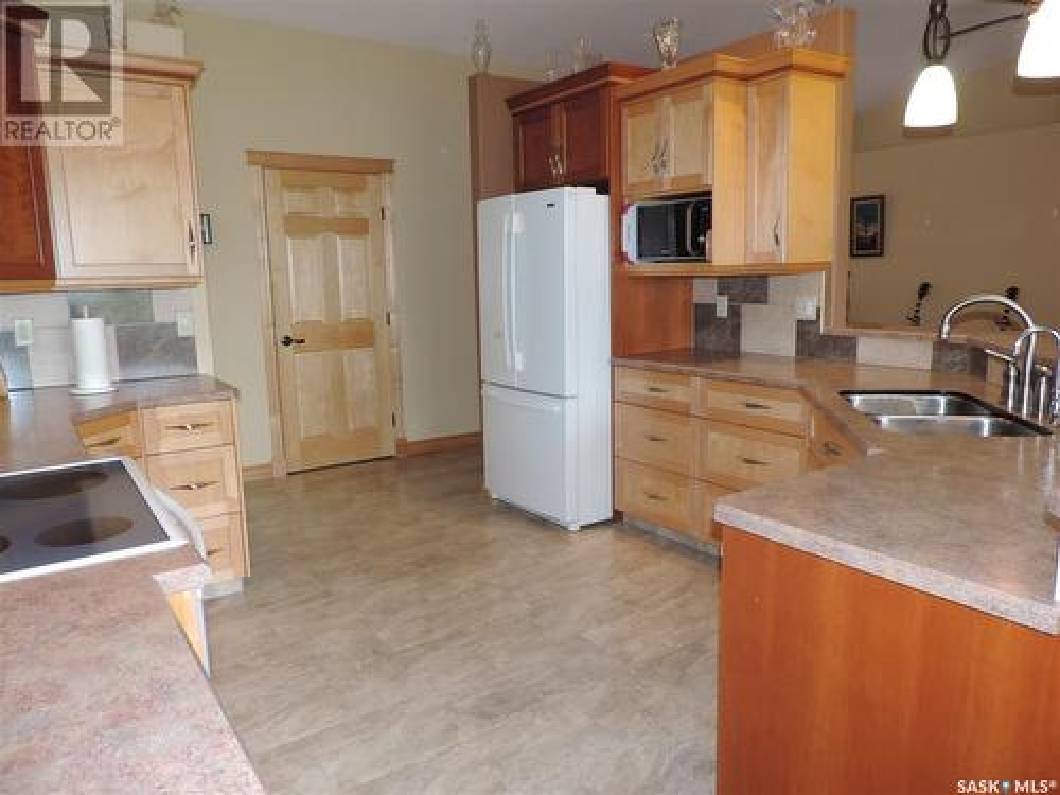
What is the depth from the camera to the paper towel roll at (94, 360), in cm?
311.3
